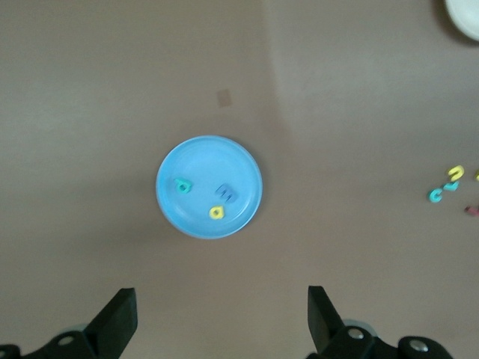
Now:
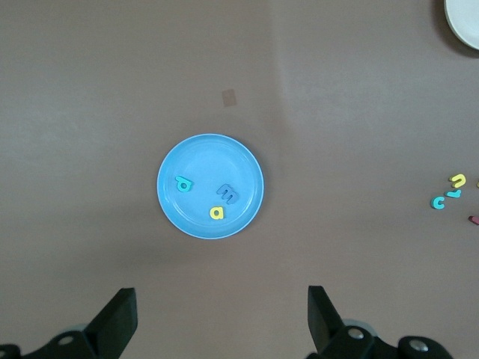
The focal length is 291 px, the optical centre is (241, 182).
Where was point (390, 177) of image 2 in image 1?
[387, 172]
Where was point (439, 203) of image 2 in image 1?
[436, 196]
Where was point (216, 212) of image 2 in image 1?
[216, 212]
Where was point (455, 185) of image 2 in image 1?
[452, 178]
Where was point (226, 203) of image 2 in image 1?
[225, 203]
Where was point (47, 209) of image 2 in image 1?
[51, 214]
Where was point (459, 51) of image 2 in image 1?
[458, 41]
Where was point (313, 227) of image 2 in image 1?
[312, 223]
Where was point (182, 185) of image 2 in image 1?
[182, 186]
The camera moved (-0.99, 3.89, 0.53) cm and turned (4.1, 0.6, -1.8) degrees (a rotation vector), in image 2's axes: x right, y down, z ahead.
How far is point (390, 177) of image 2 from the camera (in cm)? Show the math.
Same point in image 1: (387, 172)
Lens distortion: small
With the camera's turn undone = (387, 172) rotated by (-4.1, -0.6, 1.8) degrees = (383, 197)
Shift in y = 197 - 177 = 20 px
Pixels from centre = 197 - 182 = 15 px
Depth = (focal length * move down - pixels from centre * move ahead) / shift = (291 * 3.89 - 15 * 0.53) / 20 = (1131.99 - 7.95) / 20 = 1124.04 / 20 = 56.2 cm
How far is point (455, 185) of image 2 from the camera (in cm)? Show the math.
Same point in image 1: (452, 178)
Lens distortion: small
With the camera's turn undone = (452, 178) rotated by (-4.1, -0.6, 1.8) degrees = (448, 205)
Shift in y = 205 - 185 = 20 px
Pixels from centre = 205 - 182 = 23 px
Depth = (focal length * move down - pixels from centre * move ahead) / shift = (291 * 3.89 - 23 * 0.53) / 20 = (1131.99 - 12.19) / 20 = 1119.8 / 20 = 56.0 cm
